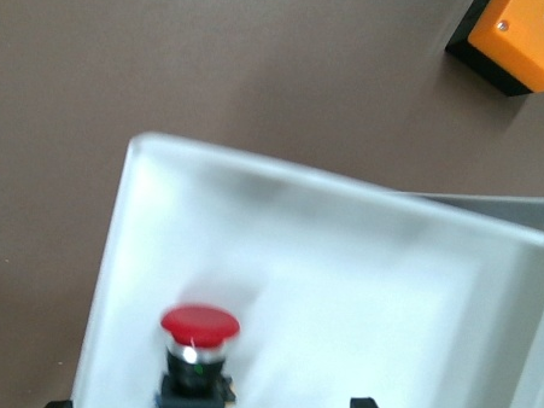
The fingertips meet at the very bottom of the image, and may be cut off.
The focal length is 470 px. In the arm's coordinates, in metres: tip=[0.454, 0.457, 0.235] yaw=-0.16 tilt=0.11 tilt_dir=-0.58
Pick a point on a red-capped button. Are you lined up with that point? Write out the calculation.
Red-capped button: at (196, 325)
Where the gripper would land: (204, 327)
Gap right in the image ≈ -0.004 m
Gap up in the image ≈ 0.001 m
Image right, in the arm's axes = (cos(yaw), sin(yaw)) = (cos(-0.16), sin(-0.16)) = (0.987, -0.159)
Image up, in the arm's axes = (-sin(yaw), cos(yaw)) = (0.159, 0.987)
Move = gap right × image right + gap up × image up = -0.004 × (0.987, -0.159) + 0.001 × (0.159, 0.987) = (-0.004, 0.002) m
New position = tip + move = (0.454, 0.457) + (-0.004, 0.002) = (0.450, 0.459) m
Length of the move = √((-0.004)² + 0.002²) = 0.004 m
Lined up (within 0.02 m)? 0.004 < 0.02, so yes
